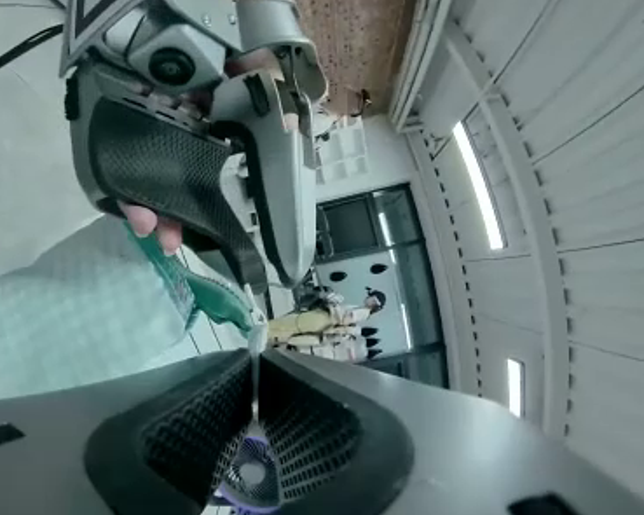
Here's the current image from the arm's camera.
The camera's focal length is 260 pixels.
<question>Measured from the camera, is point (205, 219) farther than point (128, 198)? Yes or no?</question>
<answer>Yes</answer>
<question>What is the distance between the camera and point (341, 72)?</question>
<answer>Looks like 9.1 ft.</answer>
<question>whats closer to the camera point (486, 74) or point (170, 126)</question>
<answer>Point (170, 126) is closest.</answer>
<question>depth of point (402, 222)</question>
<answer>Its depth is about 14.0 ft.</answer>
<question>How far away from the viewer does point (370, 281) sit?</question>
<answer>14.0 ft from the camera.</answer>
